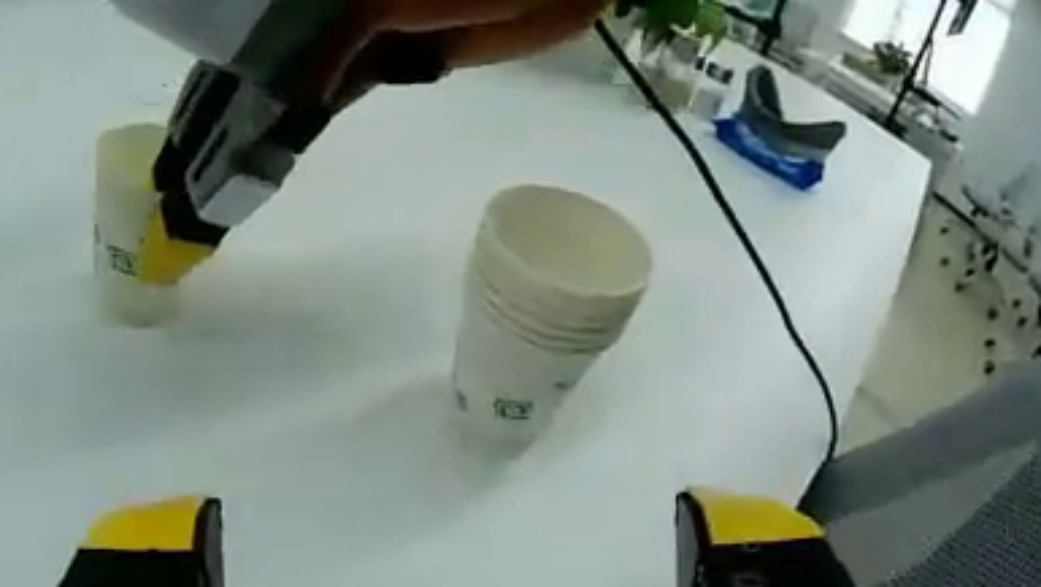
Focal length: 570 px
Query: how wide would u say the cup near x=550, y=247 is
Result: About 2.4 in
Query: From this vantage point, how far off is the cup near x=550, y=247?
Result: About 10.1 in
